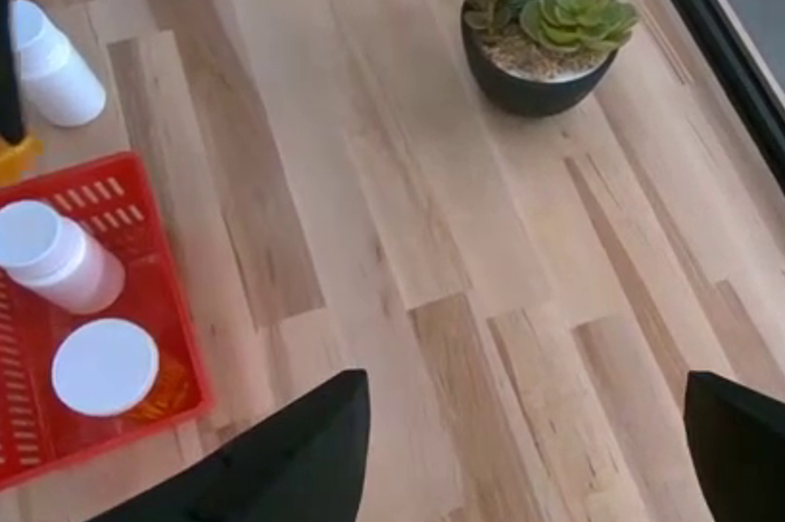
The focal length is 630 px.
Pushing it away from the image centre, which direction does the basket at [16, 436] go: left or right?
left

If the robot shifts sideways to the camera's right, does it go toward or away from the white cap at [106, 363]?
away from

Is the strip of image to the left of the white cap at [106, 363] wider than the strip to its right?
no

